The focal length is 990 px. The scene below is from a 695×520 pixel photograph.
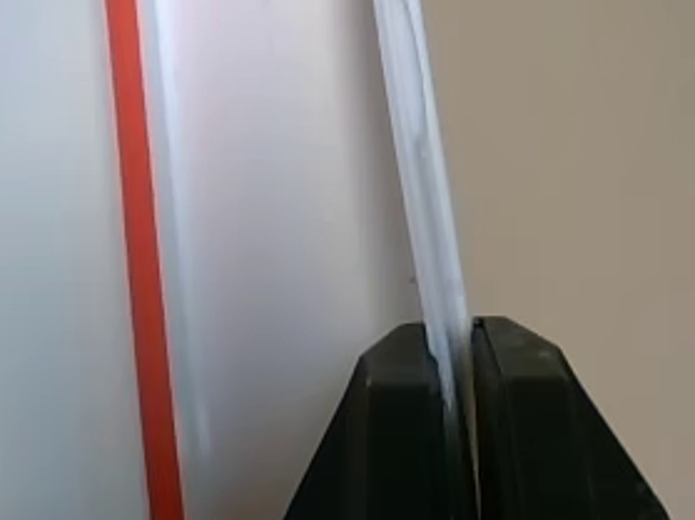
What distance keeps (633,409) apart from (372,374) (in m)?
0.06

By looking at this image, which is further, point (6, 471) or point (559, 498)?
point (6, 471)

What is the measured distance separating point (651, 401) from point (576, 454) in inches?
2.28

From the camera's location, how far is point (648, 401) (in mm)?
146

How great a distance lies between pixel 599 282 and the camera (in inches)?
5.97

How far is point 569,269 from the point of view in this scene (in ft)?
0.50

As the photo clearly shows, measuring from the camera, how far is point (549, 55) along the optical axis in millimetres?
163

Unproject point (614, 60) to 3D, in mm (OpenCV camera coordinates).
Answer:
(44, -33, 163)

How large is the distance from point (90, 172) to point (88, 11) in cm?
2.7

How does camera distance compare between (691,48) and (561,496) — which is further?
(691,48)

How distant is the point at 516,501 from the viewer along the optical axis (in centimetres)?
8.7

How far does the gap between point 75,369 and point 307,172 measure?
45 millimetres

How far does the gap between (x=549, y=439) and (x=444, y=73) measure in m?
0.08

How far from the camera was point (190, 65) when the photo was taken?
15.7 cm

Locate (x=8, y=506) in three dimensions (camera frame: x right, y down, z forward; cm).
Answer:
(-4.8, 3.5, 13.8)

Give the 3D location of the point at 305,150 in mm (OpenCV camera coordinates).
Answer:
(-6, -16, 149)

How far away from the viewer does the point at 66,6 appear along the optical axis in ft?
0.52

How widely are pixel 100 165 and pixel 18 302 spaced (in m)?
0.02

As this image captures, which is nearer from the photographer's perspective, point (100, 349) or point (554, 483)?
point (554, 483)

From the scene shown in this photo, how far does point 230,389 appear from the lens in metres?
0.14

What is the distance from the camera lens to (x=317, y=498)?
0.09 meters
